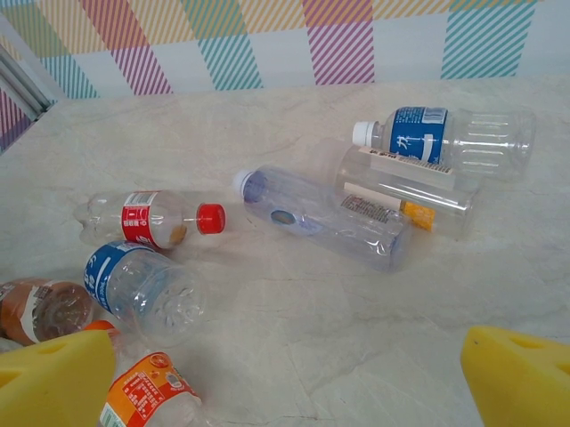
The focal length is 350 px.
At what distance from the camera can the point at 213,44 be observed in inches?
20.67

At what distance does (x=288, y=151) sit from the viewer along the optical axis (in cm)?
43.7

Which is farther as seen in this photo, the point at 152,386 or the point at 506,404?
the point at 152,386

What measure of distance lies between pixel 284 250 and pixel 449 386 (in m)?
0.176

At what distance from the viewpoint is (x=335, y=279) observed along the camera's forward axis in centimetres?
31.3

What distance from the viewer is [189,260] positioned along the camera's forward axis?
0.365m

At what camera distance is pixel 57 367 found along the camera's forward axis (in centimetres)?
7.2

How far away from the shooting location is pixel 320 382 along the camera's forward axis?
0.263 meters

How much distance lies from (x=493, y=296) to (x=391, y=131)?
0.170 m

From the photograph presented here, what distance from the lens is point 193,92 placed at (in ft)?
1.920

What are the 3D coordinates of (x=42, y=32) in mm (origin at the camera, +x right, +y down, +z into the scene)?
(-412, -315, 599)

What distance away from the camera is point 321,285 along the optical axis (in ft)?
1.028

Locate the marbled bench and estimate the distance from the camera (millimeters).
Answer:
[356, 338], 277 millimeters

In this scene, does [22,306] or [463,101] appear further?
[463,101]

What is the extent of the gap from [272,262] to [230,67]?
356 mm

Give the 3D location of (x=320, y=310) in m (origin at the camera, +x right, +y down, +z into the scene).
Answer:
(0.034, 0.082, 0.299)

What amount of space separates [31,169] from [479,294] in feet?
2.084

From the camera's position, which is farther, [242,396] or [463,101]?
[463,101]
